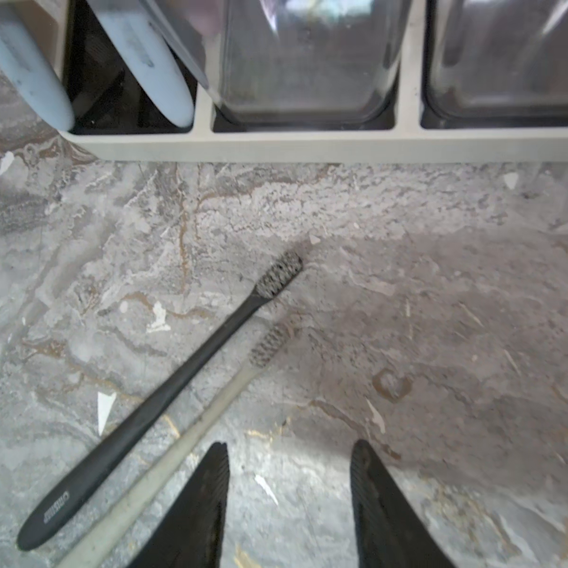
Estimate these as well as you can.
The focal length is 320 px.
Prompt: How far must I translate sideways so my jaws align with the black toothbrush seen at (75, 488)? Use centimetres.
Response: I'd say 10.3 cm to the left.

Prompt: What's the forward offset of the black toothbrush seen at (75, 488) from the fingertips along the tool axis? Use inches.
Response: The black toothbrush seen at (75, 488) is 1.2 in ahead.

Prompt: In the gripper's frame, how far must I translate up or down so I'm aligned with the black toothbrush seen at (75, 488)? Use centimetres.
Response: The up/down move of the end effector in its own frame that lines it up with the black toothbrush seen at (75, 488) is 6.1 cm down.

